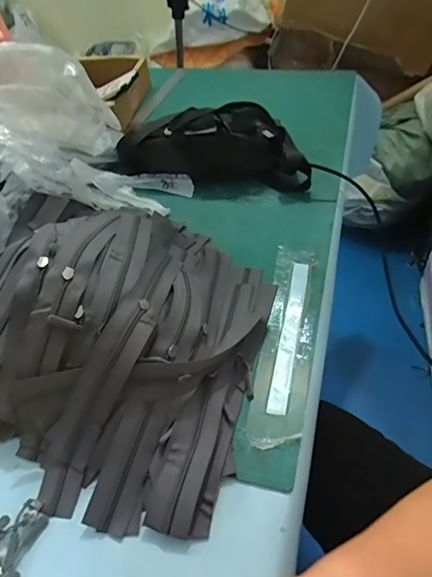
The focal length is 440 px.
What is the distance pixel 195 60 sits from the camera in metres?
1.71

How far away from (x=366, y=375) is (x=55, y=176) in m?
0.97

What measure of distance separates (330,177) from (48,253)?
1.386 ft

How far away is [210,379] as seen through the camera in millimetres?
444

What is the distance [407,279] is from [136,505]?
1.32 metres

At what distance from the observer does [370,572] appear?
0.29 m

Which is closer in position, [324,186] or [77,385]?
[77,385]

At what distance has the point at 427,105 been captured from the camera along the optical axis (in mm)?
1372

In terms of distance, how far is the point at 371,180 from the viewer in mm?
1462

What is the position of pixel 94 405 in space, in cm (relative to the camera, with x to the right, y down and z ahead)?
(-11.3, 11.0, 41.1)

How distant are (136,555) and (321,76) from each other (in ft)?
3.27

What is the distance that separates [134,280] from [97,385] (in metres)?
0.11

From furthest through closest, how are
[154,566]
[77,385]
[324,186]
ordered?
[324,186] → [77,385] → [154,566]

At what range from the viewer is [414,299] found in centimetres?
145.5

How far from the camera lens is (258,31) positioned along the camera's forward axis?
1.63 metres

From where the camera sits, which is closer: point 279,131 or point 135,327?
point 135,327

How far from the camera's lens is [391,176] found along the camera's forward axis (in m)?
1.44

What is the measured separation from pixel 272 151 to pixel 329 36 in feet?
3.35

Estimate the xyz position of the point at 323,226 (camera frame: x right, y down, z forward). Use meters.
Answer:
(0.153, -0.087, 0.624)

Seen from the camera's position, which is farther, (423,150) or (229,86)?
(423,150)

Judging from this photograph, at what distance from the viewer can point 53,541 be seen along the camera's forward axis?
0.38 m

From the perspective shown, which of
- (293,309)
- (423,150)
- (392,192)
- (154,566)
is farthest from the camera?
(392,192)

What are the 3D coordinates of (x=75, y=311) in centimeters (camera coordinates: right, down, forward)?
(-13.6, 2.2, 42.3)
